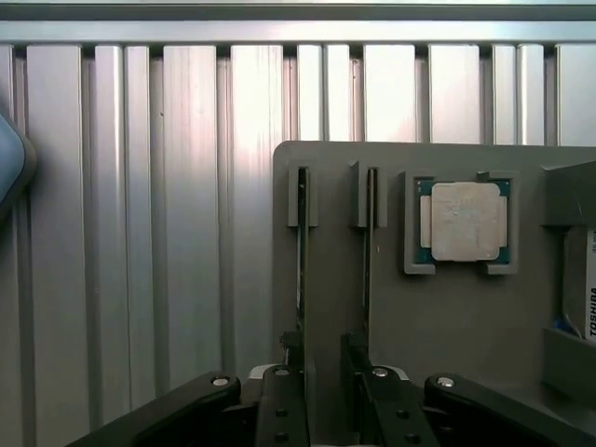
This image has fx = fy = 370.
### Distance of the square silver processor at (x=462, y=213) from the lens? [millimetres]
199 millimetres

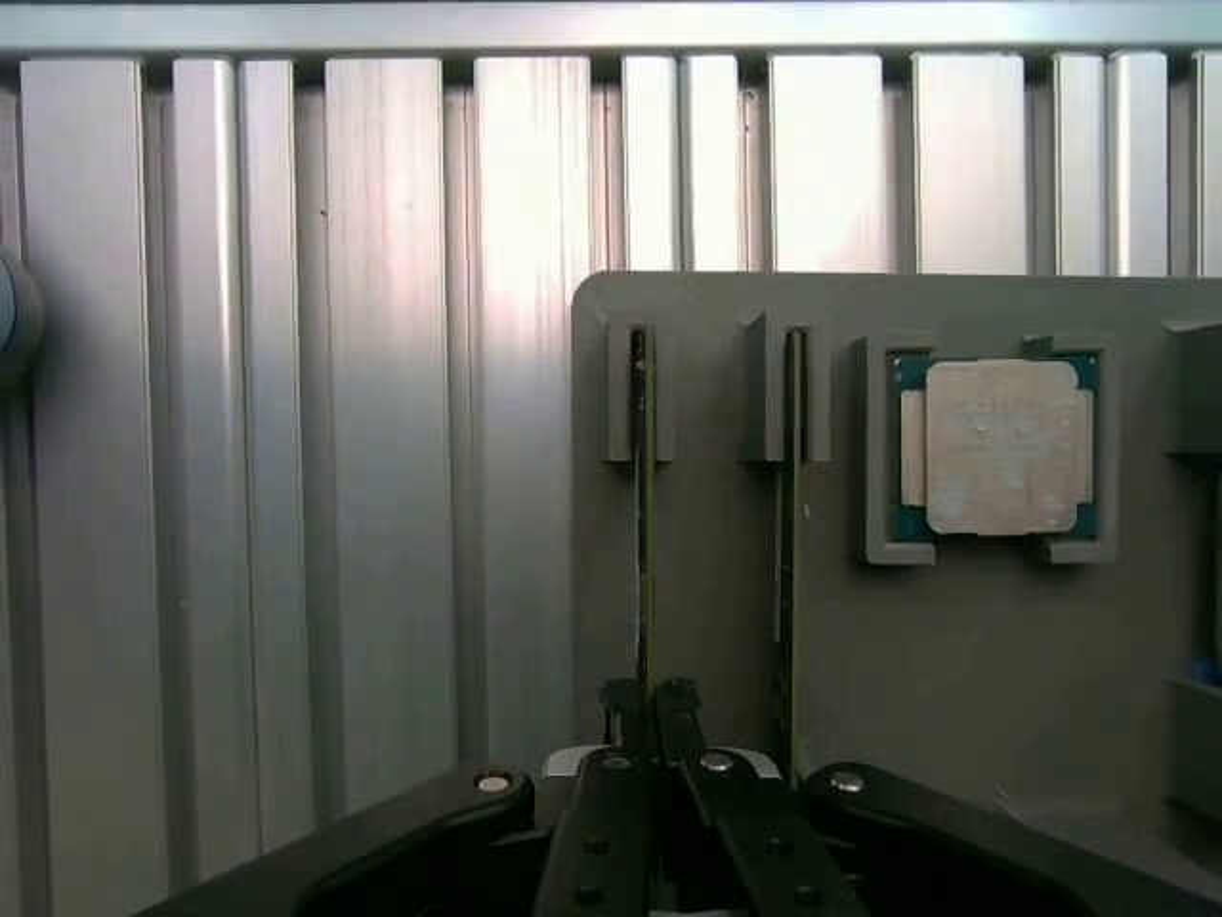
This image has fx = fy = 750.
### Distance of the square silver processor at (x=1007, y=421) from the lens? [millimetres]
183 millimetres

